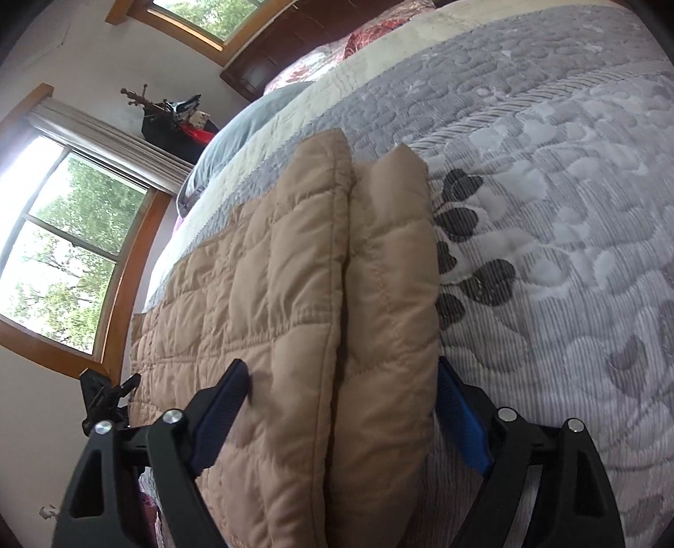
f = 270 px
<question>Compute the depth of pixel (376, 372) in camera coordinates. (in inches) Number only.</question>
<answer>3.3</answer>
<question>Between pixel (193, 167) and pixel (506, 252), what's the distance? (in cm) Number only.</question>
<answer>229.0</answer>
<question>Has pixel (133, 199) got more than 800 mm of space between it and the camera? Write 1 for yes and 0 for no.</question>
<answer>1</answer>
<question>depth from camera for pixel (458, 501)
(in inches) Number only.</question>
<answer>2.9</answer>
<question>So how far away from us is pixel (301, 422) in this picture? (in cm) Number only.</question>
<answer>8.2</answer>
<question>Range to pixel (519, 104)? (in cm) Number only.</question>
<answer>12.0</answer>
